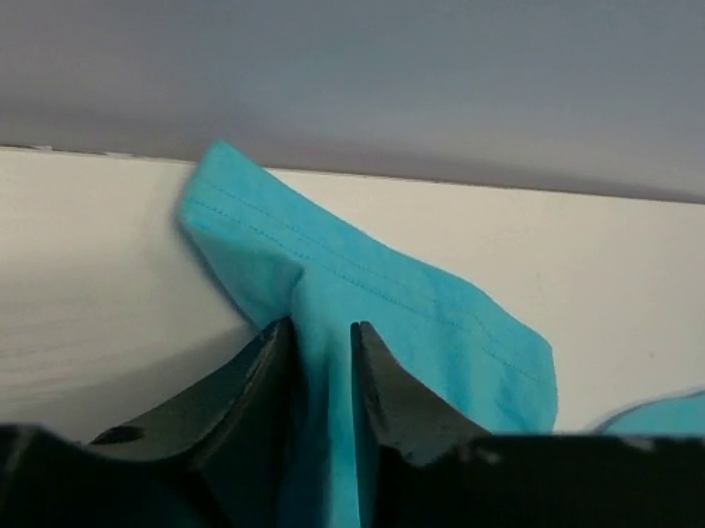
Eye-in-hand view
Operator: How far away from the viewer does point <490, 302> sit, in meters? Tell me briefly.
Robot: The distance from the camera to point <490, 302> is 0.213 meters.
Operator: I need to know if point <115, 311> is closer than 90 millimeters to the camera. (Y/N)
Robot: N
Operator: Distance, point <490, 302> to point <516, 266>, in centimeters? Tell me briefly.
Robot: The straight-line distance between point <490, 302> and point <516, 266> is 4.0 centimeters.
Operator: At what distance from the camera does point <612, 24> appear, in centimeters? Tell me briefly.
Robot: The camera is separated from point <612, 24> by 14.6 centimeters.
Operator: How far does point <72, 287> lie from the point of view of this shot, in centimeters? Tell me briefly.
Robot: From the viewpoint of this photo, point <72, 287> is 13.1 centimeters away.
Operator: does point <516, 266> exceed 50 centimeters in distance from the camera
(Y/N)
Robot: N
